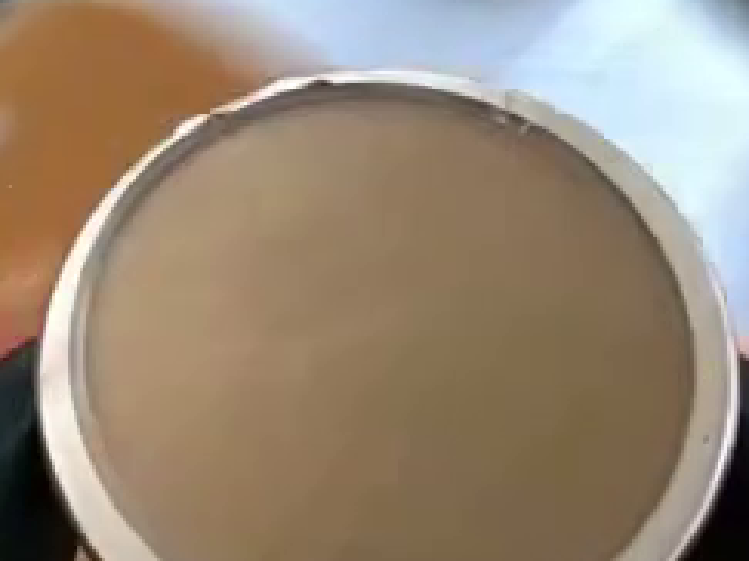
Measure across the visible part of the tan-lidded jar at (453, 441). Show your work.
Physical size ≈ 5.5 cm
Edge pixels: (71, 250), (683, 556)
Apparent size = √((683 − 71)² + (556 − 250)²) = 684 px
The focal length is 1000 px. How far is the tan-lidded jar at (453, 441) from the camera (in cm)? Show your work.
Depth = focal length × physical size ÷ apparent size = 1000 × 5.5 ÷ 684 = 8.0 cm
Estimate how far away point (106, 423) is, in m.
0.082
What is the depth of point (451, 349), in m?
0.082
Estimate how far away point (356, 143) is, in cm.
9.4
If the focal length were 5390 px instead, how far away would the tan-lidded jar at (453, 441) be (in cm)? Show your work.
Depth = focal length × physical size ÷ apparent size = 5390 × 5.5 ÷ 684 = 43.3 cm
